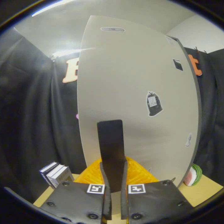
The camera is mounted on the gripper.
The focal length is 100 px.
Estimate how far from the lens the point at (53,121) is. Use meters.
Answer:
The depth is 0.702 m.
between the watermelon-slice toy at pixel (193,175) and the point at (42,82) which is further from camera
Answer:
The point at (42,82) is the more distant one.
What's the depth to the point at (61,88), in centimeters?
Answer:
It's 74.1 cm away.
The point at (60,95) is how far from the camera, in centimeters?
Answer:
73.2 cm.
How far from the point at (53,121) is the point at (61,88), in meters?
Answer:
Approximately 0.302 m.
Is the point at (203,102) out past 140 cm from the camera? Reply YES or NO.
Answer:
NO
